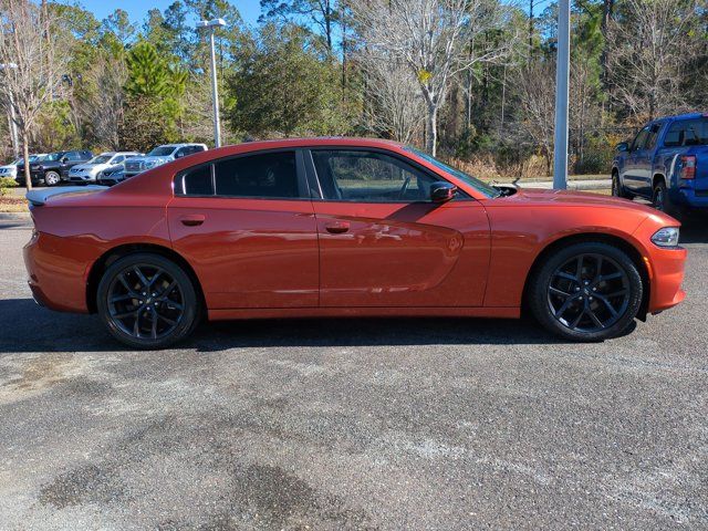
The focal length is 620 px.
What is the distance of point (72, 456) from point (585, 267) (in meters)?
3.61

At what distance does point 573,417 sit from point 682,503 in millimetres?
839

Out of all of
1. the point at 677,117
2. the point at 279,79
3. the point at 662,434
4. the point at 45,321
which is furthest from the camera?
the point at 279,79

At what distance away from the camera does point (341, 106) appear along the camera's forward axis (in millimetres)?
29125

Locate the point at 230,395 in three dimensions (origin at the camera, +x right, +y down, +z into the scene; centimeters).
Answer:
(-77, 82, 387)

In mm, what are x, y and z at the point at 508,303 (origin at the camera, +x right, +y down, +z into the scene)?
(1141, 282, 4551)

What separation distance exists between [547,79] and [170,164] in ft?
91.5

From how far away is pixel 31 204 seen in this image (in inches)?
194

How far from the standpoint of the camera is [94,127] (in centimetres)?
4609

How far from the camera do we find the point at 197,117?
4056cm

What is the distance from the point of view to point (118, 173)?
89.6 feet

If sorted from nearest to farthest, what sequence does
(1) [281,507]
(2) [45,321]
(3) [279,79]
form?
(1) [281,507]
(2) [45,321]
(3) [279,79]

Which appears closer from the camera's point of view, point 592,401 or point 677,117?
point 592,401

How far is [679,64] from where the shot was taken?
85.9 feet

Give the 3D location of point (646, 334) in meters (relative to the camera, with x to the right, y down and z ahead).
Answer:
(2.28, 0.54, 4.80)

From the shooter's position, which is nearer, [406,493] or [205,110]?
[406,493]

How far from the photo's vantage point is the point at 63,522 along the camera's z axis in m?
2.61

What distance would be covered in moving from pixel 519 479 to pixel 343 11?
76.0 feet

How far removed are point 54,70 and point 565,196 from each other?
17.3 meters

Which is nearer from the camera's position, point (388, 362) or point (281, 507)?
point (281, 507)

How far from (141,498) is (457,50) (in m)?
17.1

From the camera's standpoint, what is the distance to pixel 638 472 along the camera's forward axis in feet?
9.41

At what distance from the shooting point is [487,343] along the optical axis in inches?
184
